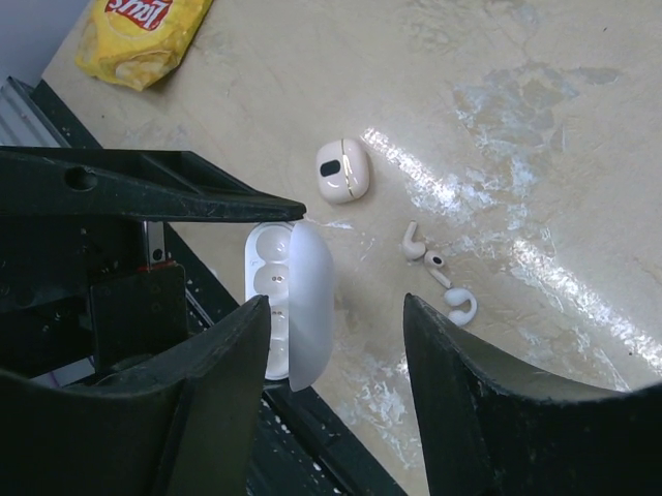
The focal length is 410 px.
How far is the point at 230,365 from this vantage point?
0.092 m

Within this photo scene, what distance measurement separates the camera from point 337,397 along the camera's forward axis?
33.5 centimetres

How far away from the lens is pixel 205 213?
0.495 ft

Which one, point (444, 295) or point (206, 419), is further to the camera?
point (444, 295)

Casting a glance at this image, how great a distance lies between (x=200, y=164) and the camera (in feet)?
0.622

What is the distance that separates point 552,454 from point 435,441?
5.0 centimetres

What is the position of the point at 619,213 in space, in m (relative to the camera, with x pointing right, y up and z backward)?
(0.195, 0.028, -0.280)

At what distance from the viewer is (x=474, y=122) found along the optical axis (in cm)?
32.5

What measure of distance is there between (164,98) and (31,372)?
1.193ft

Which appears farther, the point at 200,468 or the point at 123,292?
the point at 123,292

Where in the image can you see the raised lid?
(310, 300)

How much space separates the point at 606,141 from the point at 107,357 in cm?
34.1

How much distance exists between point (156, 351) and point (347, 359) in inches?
6.57

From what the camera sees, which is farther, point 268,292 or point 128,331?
point 128,331

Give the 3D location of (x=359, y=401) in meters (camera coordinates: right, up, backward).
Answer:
(0.016, -0.119, -0.328)

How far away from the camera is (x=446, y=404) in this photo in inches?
3.41

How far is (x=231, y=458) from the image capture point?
94mm

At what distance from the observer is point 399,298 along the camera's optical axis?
328 mm
